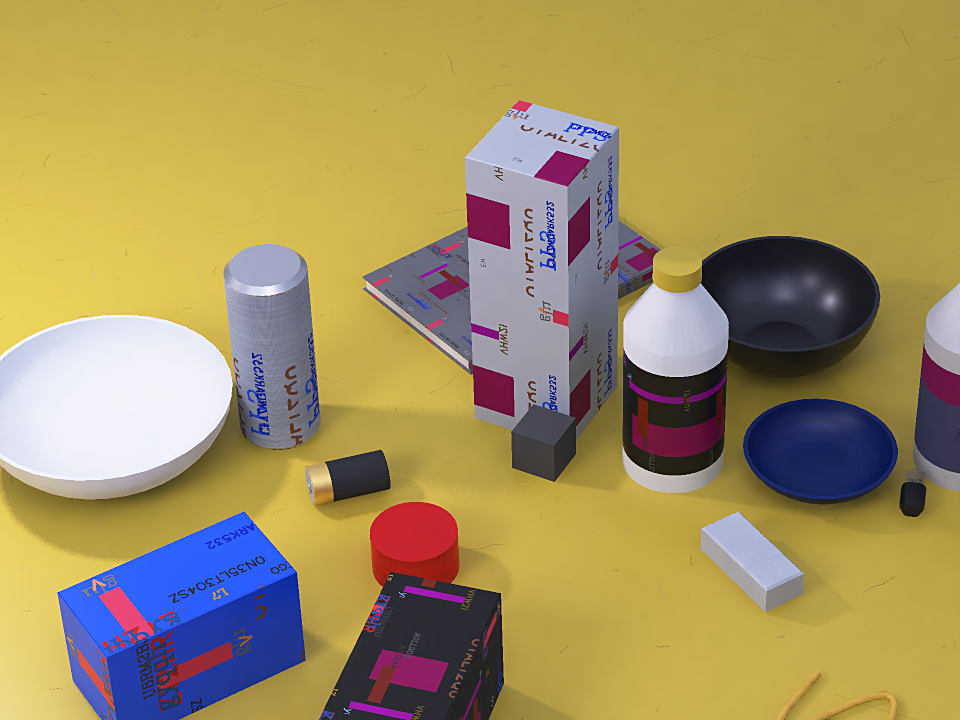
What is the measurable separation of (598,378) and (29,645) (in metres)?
0.41

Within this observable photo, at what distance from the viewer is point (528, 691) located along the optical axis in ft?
5.07

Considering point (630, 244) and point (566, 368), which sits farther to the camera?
point (630, 244)

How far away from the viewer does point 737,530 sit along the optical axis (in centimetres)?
161.9

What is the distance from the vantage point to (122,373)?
1764mm

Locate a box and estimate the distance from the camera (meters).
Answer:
(184,624), 1.494 meters

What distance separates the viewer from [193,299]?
1851 millimetres

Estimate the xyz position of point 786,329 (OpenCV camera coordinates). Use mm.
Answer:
(210, -21, 1799)

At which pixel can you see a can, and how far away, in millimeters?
[272, 346], 1662 millimeters

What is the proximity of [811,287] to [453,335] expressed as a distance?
24.9 centimetres

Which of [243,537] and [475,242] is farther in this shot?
[475,242]

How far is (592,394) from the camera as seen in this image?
1722mm

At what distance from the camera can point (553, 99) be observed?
80.19 inches

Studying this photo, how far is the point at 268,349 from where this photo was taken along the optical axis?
1.66 meters

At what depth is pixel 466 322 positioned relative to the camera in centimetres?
180.3

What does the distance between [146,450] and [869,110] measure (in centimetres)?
64.4

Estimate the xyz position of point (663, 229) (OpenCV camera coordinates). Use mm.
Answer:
(132, -94, 1900)

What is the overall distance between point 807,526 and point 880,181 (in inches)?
15.12

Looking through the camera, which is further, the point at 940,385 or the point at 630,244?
the point at 630,244
